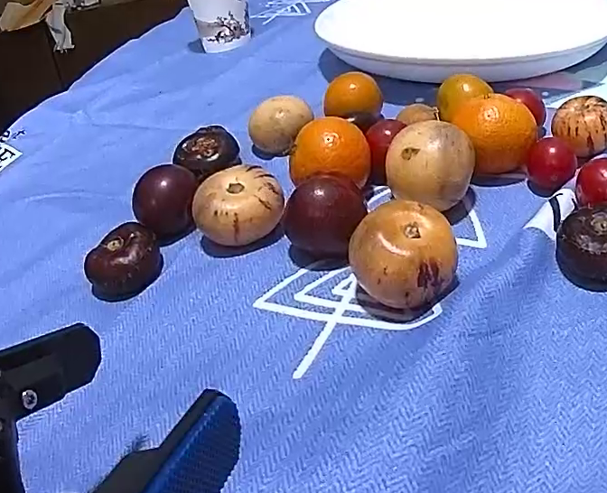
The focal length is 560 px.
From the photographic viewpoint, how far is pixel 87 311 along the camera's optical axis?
0.900 feet

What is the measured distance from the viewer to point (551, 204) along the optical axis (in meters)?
0.24

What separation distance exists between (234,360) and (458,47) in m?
0.33

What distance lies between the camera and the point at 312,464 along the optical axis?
0.17 metres

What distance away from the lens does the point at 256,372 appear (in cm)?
21.7

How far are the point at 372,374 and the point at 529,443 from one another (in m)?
0.06

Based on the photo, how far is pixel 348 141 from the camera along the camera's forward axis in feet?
0.91

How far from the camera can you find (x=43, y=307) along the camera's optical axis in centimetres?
28.6

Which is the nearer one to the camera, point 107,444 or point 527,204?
point 107,444

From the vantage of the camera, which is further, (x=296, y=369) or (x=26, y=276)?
(x=26, y=276)

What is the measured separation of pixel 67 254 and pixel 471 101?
25.2 cm

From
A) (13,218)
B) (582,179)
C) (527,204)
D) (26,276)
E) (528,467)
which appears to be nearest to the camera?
(528,467)

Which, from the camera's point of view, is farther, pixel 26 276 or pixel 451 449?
pixel 26 276

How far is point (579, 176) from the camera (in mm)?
242

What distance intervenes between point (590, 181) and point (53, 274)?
0.975ft

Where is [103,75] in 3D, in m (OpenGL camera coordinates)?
(-0.227, 0.178, -0.561)

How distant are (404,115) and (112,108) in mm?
292

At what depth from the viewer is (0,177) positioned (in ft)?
1.43

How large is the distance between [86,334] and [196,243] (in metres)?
0.14

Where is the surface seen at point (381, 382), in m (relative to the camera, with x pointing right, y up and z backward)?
(0.026, -0.048, -0.191)

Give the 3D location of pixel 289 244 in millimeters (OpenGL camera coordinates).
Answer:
(-7, 1, -276)

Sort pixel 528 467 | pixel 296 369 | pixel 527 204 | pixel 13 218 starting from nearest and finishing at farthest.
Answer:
pixel 528 467 → pixel 296 369 → pixel 527 204 → pixel 13 218

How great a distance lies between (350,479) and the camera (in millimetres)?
163
